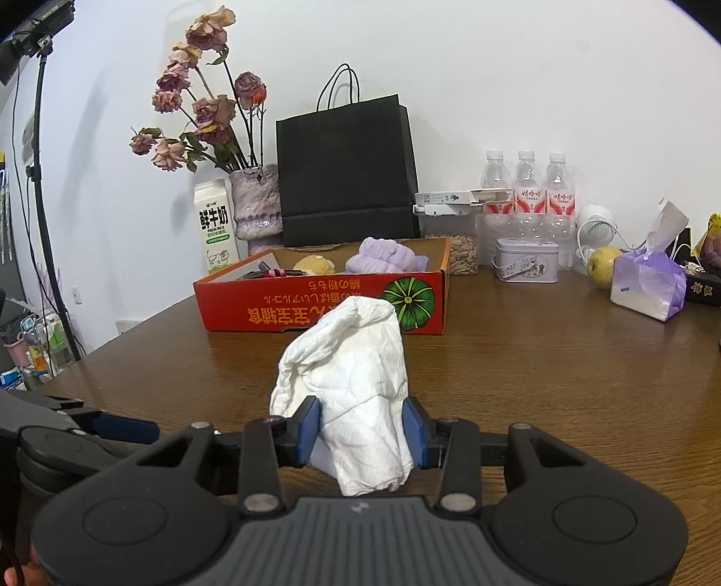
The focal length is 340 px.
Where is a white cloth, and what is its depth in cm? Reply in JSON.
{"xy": [346, 361], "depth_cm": 15.6}
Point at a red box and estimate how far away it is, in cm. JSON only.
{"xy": [231, 304], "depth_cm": 41.0}
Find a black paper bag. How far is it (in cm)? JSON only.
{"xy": [346, 163], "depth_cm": 54.1}
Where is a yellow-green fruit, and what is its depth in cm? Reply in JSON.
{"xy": [599, 267], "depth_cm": 41.5}
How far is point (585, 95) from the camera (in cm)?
42.8
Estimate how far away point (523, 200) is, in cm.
52.6
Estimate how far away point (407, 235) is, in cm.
55.6
